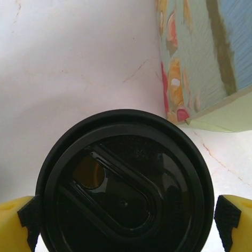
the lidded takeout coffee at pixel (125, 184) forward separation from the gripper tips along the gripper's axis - 0.012m.
